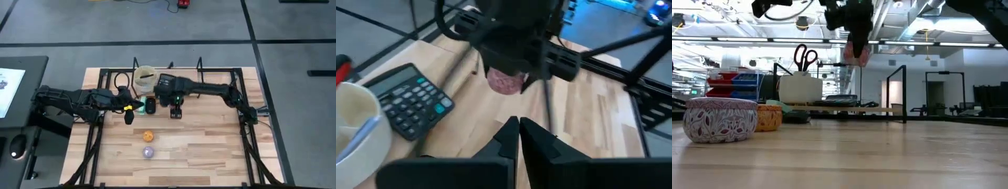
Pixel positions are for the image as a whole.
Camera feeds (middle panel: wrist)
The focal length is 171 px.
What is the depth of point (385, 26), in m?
1.999
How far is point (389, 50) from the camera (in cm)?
174.8
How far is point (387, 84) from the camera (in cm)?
34.5
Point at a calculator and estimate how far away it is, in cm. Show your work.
Position in the image: (409, 100)
Endpoints: (384, 73), (433, 126)
Apparent span = √((433 - 384)² + (126 - 73)²) = 72 px
Real span ≈ 15.4 cm
Depth = focal length × real span / apparent span = 171 × 15.4 / 72 = 36.6 cm
